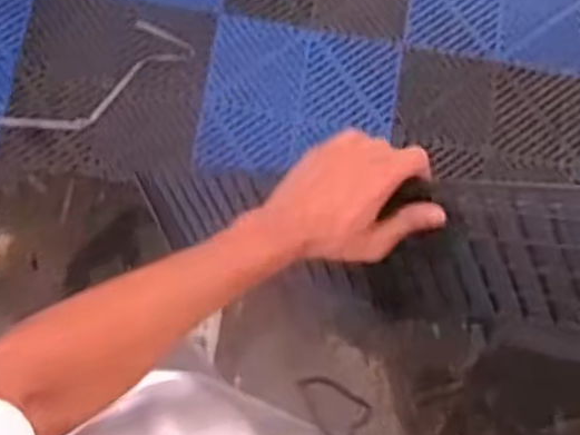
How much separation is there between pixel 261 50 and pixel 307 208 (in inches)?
41.95

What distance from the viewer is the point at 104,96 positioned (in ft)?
5.20

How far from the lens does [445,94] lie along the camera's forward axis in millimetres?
1690

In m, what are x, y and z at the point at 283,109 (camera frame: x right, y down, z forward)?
(-0.018, -0.225, 1.640)

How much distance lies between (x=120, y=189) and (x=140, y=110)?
16.6cm

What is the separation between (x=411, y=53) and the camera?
169.2cm

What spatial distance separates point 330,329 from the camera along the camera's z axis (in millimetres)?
1590

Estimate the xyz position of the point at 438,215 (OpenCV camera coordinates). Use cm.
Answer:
(11.1, -0.4, 63.7)

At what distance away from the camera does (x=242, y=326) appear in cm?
155.5

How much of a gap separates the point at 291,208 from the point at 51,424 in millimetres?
253

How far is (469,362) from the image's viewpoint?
63.00 inches

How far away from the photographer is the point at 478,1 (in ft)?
5.66

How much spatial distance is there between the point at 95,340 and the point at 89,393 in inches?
1.26

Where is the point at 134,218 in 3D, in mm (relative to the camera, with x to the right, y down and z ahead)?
(-324, 0, 1632)

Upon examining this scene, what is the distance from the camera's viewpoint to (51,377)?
0.47m

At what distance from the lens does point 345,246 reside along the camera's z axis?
2.115ft

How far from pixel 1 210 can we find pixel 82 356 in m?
1.16

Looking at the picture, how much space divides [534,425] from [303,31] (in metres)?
0.88
